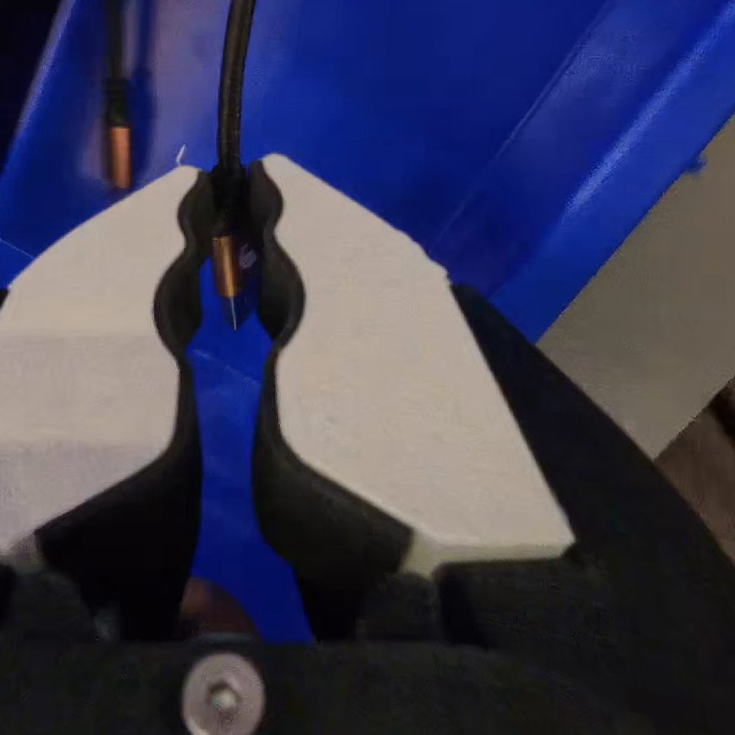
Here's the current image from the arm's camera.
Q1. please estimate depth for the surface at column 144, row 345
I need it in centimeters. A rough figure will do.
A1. ~8 cm

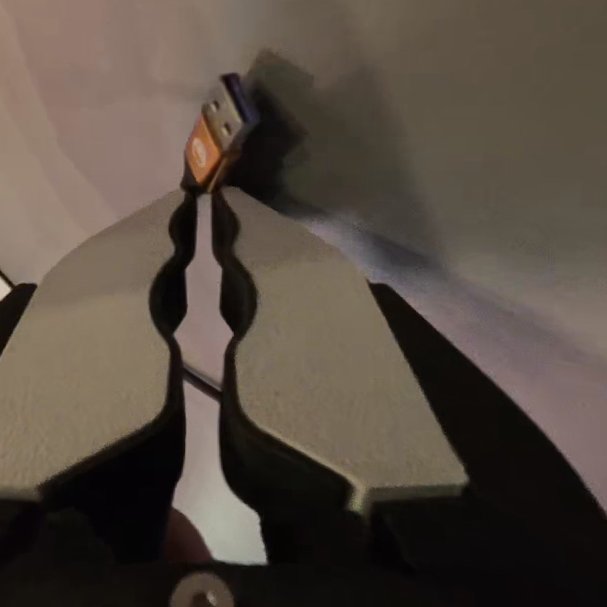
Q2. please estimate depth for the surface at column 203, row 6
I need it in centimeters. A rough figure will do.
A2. ~10 cm

